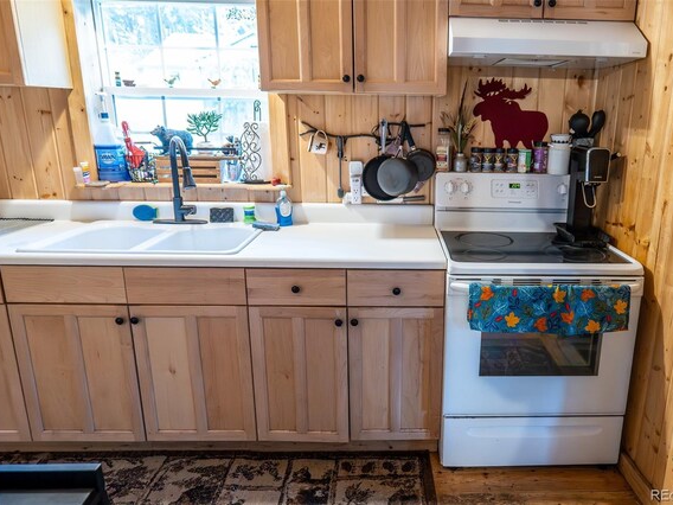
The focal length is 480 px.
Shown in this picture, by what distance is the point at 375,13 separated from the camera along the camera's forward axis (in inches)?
72.9

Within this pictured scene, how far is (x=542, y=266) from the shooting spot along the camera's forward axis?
1683 mm

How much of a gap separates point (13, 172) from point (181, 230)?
2.98 ft

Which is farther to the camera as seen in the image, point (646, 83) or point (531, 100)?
point (531, 100)

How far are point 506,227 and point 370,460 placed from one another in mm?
1192

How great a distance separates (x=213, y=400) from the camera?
1938mm

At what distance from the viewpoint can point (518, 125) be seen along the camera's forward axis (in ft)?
7.17

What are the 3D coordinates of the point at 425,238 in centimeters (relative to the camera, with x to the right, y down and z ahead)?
(38, -6, 203)

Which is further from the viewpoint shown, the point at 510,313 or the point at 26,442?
the point at 26,442

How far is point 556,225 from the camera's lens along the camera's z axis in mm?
2061

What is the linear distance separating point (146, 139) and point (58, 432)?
4.55 feet

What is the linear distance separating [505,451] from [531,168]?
1223 millimetres

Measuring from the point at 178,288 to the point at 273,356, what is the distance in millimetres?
438

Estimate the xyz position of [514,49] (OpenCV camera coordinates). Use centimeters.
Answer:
(64, -72, 171)

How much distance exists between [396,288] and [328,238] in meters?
0.40

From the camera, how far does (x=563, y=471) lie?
6.28 feet

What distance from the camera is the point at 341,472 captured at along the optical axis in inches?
76.5

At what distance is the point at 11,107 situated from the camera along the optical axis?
2.28 metres

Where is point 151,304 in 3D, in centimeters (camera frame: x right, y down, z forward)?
(-69, 19, 183)

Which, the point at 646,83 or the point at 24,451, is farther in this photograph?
the point at 24,451

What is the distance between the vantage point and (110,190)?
2338 millimetres
